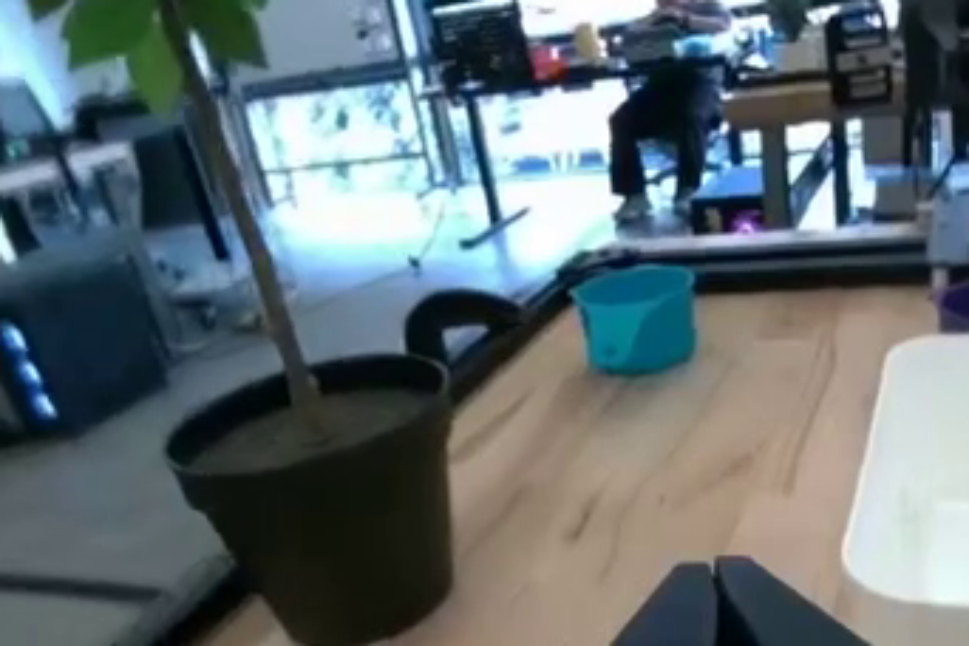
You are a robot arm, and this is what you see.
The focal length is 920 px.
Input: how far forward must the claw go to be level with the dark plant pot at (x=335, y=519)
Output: Close to 0.235 meters.
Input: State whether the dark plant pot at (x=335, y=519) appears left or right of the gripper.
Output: left
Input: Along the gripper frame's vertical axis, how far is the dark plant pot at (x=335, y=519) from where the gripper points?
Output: It's 0.099 meters down in the gripper's frame.
